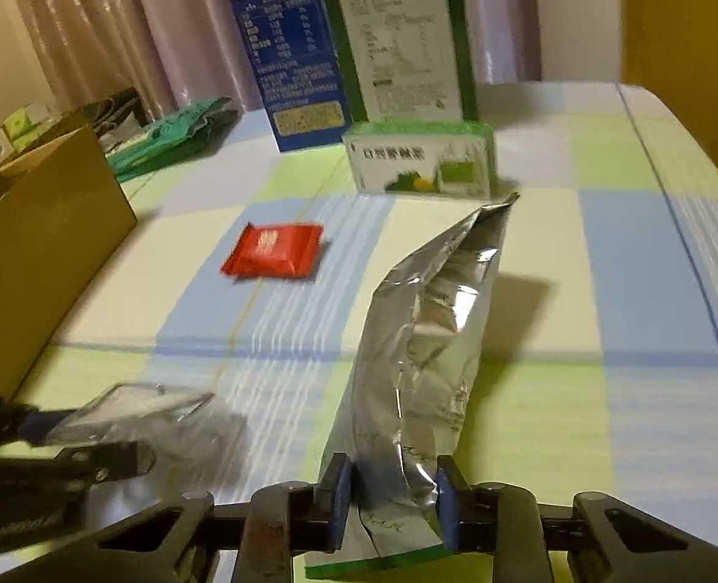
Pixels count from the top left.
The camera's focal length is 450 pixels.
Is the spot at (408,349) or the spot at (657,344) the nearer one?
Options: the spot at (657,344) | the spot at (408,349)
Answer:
the spot at (408,349)
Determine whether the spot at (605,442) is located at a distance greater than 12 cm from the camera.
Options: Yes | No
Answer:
Yes
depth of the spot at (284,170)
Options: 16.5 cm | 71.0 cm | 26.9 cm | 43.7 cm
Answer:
43.7 cm
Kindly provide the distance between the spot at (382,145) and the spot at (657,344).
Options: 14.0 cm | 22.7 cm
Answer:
22.7 cm
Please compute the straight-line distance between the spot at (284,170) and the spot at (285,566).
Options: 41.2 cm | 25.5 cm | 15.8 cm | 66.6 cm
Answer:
41.2 cm
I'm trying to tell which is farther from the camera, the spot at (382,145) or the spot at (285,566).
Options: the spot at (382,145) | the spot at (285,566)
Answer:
the spot at (382,145)
